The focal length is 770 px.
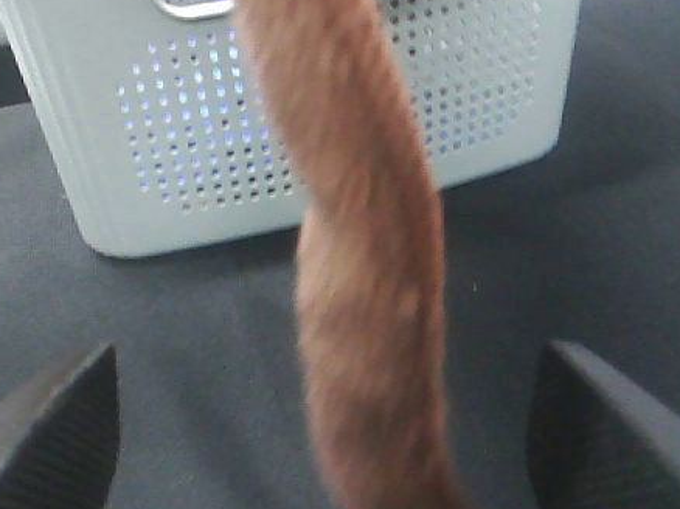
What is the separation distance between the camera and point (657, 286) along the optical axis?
1.095ft

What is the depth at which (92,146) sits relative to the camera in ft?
1.090

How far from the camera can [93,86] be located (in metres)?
0.312

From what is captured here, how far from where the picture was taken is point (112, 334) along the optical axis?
1.132 ft

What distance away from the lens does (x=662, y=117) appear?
1.362ft

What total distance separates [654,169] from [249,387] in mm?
224

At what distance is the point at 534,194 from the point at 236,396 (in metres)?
0.174

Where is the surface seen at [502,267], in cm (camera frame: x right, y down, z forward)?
(7.2, 0.6, 35.0)

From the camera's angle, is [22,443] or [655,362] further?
[655,362]

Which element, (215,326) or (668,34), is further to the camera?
(668,34)

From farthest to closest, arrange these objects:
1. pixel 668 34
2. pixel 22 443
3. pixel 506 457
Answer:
pixel 668 34
pixel 506 457
pixel 22 443

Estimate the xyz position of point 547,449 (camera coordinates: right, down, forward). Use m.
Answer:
(0.030, 0.028, 0.117)

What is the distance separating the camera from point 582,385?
4.06 inches

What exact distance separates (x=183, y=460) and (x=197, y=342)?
5.6 centimetres

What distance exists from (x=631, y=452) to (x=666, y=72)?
408 mm

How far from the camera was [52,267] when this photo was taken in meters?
0.379

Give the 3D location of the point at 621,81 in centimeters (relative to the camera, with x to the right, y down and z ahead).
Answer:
(16.1, -9.9, 44.5)

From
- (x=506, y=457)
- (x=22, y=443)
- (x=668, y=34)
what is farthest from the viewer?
(x=668, y=34)

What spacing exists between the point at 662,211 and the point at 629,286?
5.2 centimetres

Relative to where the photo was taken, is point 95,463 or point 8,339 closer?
point 95,463

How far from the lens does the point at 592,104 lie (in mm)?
431

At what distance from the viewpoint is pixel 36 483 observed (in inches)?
3.57
